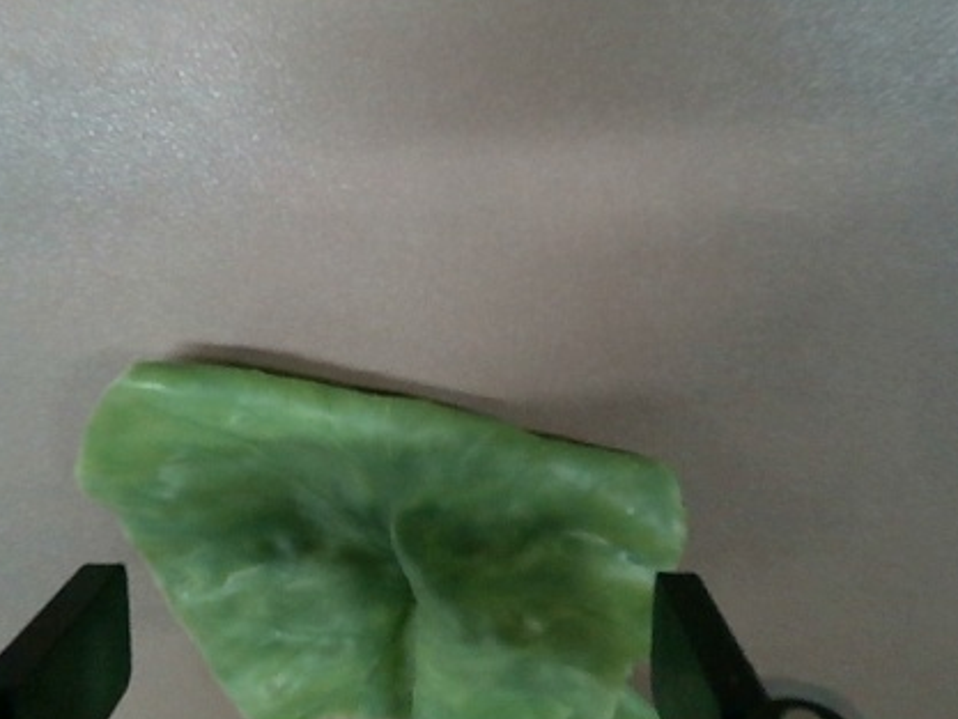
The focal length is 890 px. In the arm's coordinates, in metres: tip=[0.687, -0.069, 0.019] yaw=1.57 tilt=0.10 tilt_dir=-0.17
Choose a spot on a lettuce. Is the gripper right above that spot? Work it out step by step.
Lettuce: at (398, 557)
Spot straight below the gripper: (398, 575)
Offset right in the image ≈ 0.000 m
Offset up in the image ≈ 0.003 m
Image right, in the arm's axes = (cos(yaw), sin(yaw)) = (cos(1.57), sin(1.57)) = (0.001, 1.000)
Image up, in the arm's axes = (-sin(yaw), cos(yaw)) = (-1.000, 0.001)
Move = offset right × image right + offset up × image up = 0.000 × (0.001, 1.000) + 0.003 × (-1.000, 0.001) = (-0.003, 0.000) m
Goal = tip + move = (0.687, -0.069) + (-0.003, 0.000) = (0.684, -0.069) m
Length of the move = √((-0.003)² + 0.000²) = 0.003 m
Lined up (within 0.02 m)? 0.003 < 0.02, so yes
